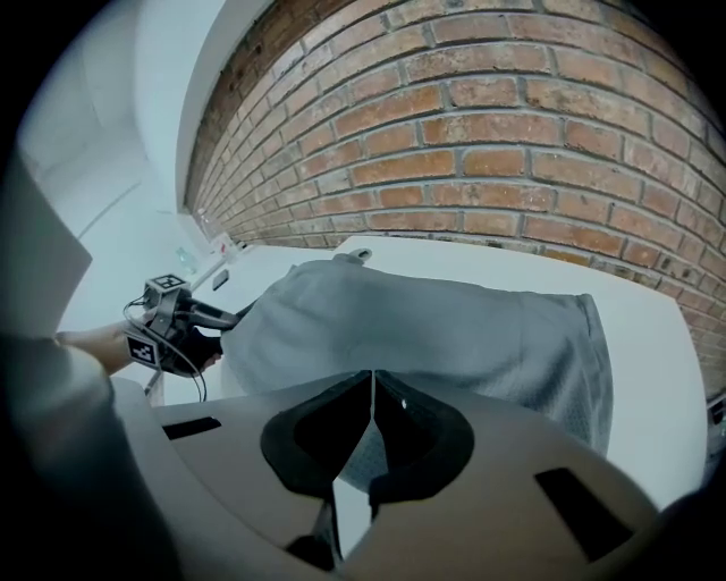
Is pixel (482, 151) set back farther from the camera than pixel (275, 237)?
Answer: no
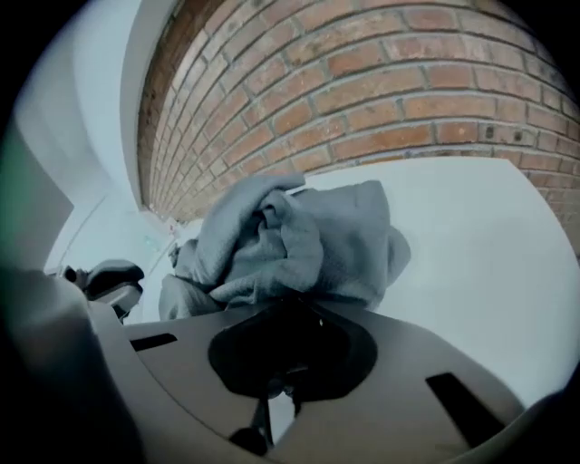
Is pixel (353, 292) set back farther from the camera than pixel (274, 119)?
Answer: no
